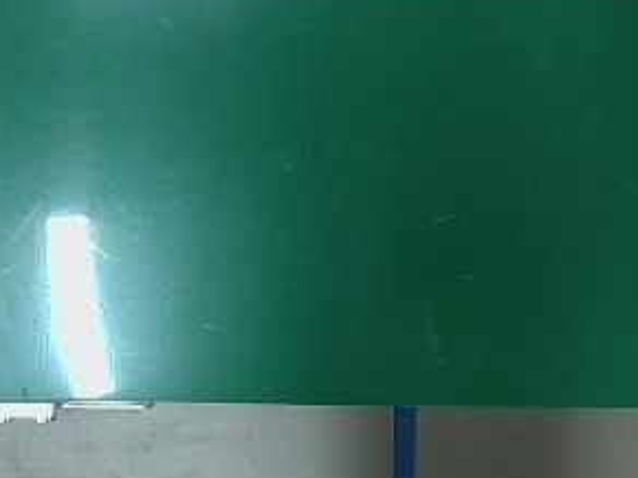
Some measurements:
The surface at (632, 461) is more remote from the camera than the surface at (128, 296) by 0.074 m.
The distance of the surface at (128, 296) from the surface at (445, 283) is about 0.114 m.
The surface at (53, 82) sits 0.363 m from the camera.
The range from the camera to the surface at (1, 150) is 0.365 m.
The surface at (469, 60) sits 0.364 m from the camera.
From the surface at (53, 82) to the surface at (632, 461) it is 0.289 m.
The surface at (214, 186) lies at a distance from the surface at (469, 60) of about 0.101 m.
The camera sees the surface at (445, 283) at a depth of 0.369 m.
